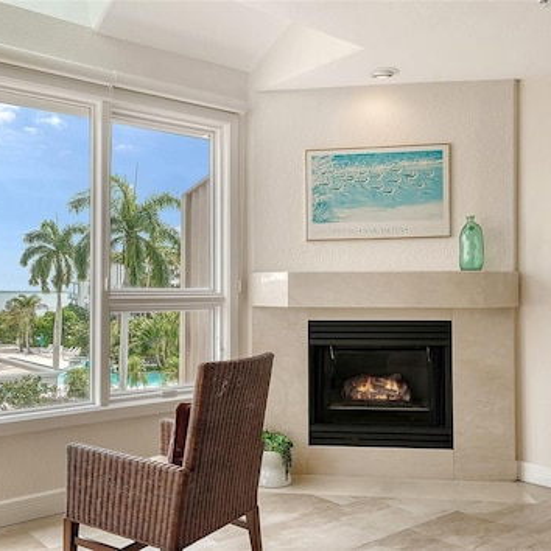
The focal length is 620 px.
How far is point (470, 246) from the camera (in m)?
3.740
